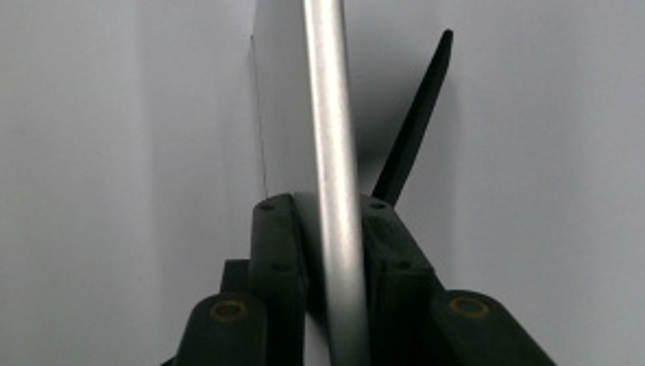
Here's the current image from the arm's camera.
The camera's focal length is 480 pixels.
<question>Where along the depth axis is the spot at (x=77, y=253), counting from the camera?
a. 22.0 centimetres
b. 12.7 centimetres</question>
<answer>a</answer>
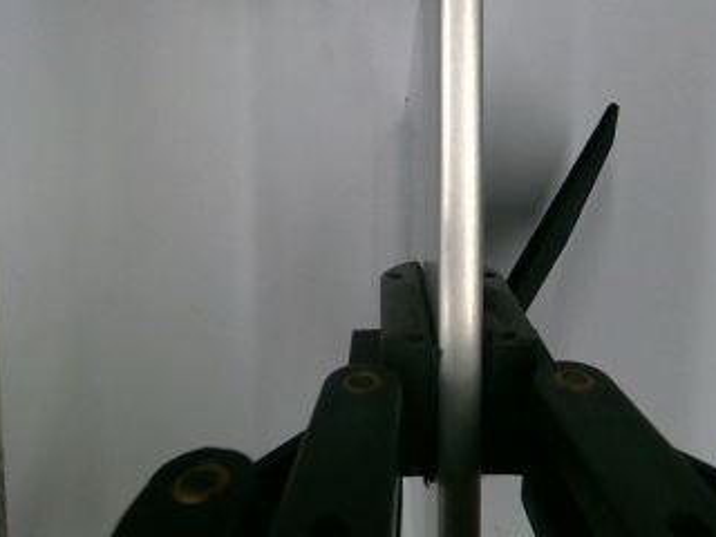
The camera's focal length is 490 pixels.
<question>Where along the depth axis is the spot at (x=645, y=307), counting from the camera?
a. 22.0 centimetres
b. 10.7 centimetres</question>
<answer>a</answer>
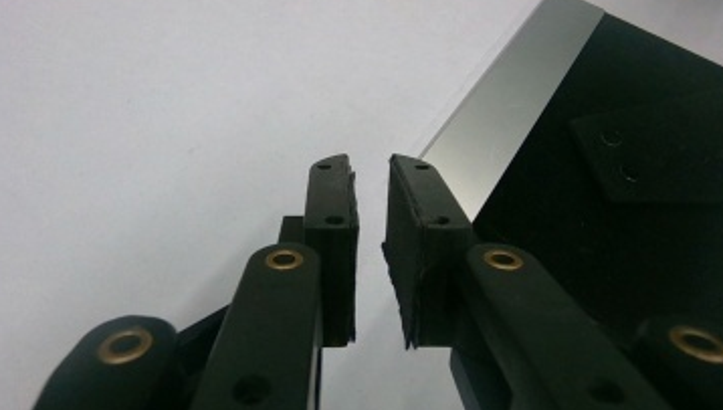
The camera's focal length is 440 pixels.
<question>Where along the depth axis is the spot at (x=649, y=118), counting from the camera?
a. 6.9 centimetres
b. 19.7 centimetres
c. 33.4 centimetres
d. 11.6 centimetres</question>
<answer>b</answer>
